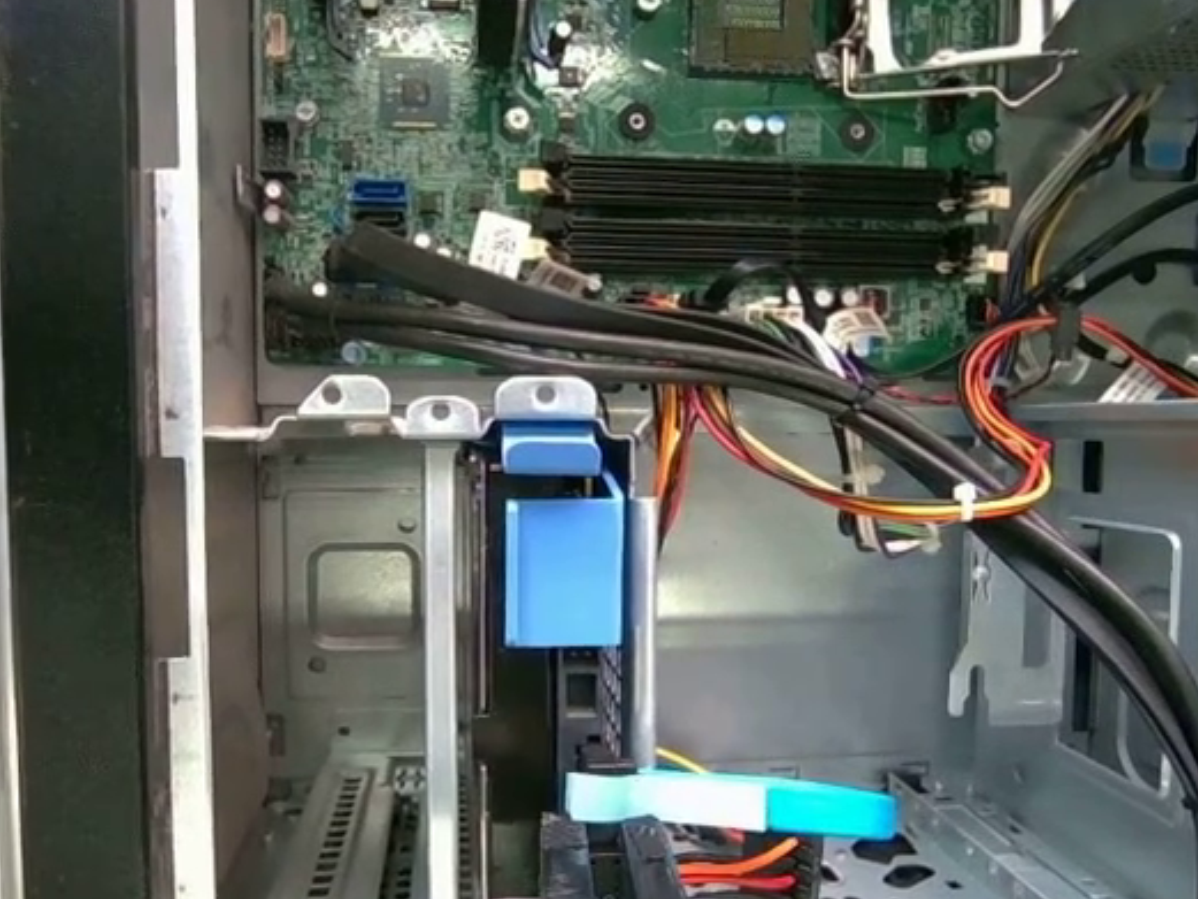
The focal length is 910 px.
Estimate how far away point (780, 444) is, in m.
0.33
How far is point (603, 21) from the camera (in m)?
0.29
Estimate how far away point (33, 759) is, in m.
0.14
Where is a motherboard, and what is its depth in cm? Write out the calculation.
Position in the image: (605, 100)
Endpoints: (258, 142), (992, 149)
Apparent size = √((992 − 258)² + (149 − 142)²) = 734 px
Physical size ≈ 24.1 cm
Distance from the camera = focal length × physical size ÷ apparent size = 910 × 24.1 ÷ 734 = 29.9 cm
